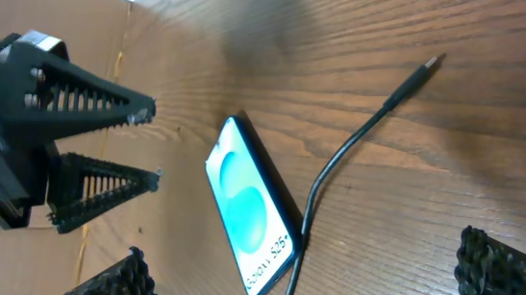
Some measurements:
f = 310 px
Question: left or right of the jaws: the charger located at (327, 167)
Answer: right

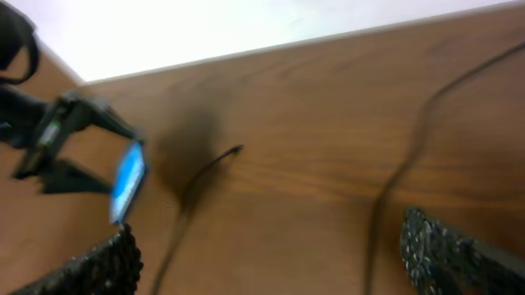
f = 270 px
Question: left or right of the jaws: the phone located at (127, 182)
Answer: left

